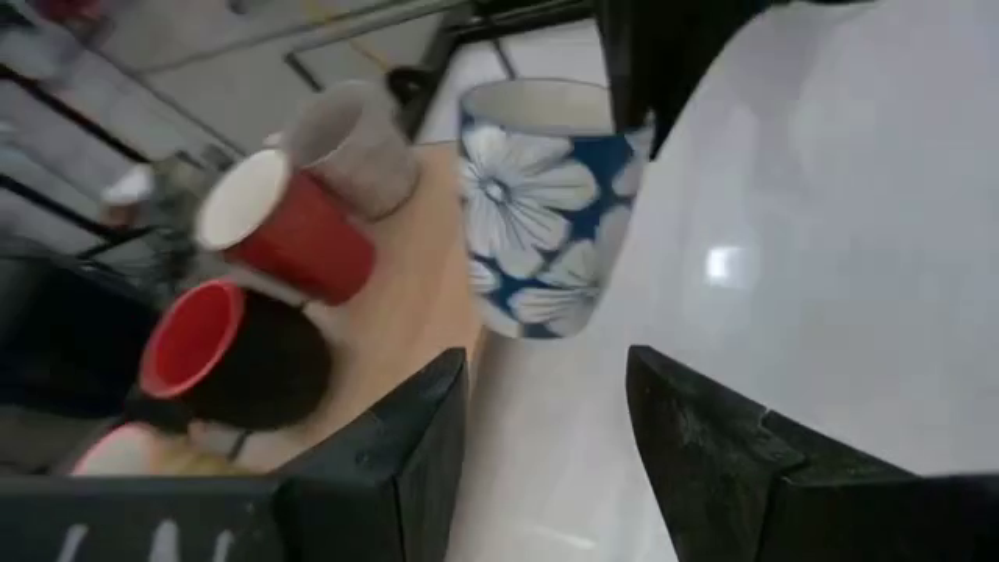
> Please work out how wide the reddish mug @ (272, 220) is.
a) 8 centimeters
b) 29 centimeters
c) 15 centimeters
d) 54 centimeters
a) 8 centimeters
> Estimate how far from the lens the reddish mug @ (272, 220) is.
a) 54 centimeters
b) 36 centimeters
b) 36 centimeters
